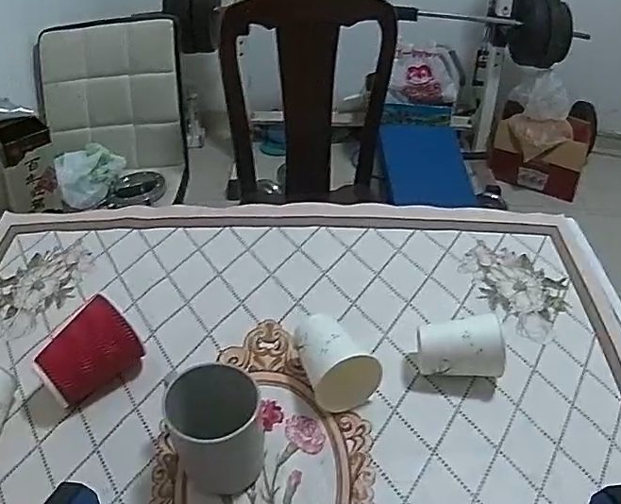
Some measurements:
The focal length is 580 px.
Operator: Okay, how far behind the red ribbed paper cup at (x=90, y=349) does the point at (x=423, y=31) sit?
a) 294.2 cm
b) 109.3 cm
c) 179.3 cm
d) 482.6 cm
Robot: c
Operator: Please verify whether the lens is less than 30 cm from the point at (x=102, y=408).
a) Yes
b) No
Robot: b
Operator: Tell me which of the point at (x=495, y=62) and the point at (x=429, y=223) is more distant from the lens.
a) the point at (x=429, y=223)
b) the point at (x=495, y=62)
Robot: b
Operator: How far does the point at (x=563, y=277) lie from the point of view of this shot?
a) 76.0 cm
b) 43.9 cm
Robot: a
